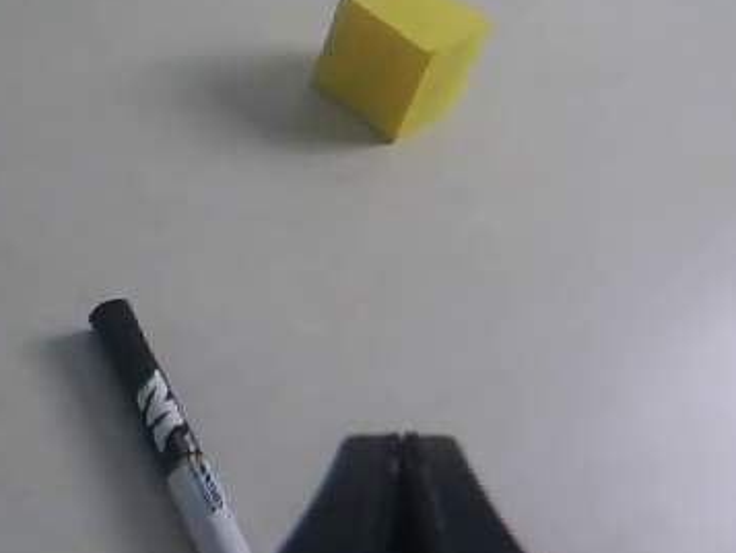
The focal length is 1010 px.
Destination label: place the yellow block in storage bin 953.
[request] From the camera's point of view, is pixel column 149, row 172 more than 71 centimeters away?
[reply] No
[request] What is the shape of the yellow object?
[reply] A cube.
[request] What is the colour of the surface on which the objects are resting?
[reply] The surface is a pale grey or off-white colour.
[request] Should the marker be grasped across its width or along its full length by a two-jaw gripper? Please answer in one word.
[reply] Width
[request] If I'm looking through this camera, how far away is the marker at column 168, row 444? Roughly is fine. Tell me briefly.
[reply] Maybe 36 centimeters.
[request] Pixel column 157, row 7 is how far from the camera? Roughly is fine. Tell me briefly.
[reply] That's 56 centimeters.
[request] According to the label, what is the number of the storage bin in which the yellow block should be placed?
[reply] Storage bin 953
